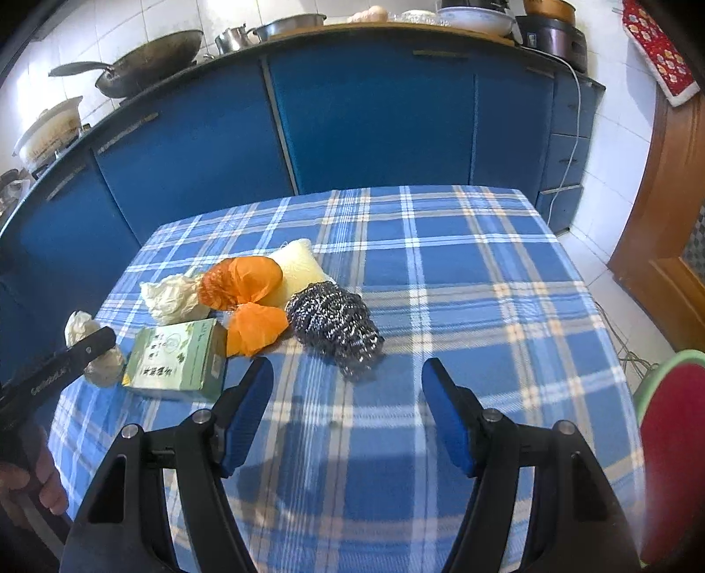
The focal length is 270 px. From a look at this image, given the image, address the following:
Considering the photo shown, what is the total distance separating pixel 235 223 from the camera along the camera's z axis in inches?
12.58

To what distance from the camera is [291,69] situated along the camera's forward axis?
1.166ft

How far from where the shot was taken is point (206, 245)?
29.6cm

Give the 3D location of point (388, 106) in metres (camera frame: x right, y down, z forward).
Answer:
(0.081, -0.381, 0.459)

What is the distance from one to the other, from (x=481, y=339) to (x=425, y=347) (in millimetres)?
39

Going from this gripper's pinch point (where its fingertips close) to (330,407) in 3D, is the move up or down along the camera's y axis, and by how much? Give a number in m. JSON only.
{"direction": "down", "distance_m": 0.032}

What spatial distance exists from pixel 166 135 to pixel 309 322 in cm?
48.4

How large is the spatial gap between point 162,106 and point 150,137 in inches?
2.55

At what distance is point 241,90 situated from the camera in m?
0.353

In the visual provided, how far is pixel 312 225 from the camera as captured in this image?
0.929 ft

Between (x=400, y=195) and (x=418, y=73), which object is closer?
(x=400, y=195)

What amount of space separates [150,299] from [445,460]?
0.750 feet

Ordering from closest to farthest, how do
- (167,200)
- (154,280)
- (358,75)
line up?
(154,280) → (358,75) → (167,200)

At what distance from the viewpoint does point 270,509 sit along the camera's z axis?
0.109m

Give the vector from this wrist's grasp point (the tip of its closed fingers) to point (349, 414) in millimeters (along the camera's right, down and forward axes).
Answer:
(-1, 34, 16)

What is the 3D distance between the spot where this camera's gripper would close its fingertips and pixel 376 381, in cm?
3.6

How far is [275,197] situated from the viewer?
52.9 centimetres

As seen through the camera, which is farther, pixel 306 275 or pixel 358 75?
pixel 358 75

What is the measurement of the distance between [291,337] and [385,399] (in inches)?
3.15

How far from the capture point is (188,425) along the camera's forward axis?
0.065 meters

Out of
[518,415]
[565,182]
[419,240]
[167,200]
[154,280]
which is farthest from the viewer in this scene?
[565,182]

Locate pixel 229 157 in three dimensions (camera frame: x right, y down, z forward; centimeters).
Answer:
(-23.0, -25.7, 43.6)

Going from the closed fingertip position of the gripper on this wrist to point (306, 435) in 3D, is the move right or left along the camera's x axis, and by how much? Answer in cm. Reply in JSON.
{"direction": "left", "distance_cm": 2.6}

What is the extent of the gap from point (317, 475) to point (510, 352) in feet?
0.459

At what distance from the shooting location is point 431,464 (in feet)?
0.385

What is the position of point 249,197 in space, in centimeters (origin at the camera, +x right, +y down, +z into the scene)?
(-20.7, -19.5, 50.9)

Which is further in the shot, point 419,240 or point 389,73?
point 389,73
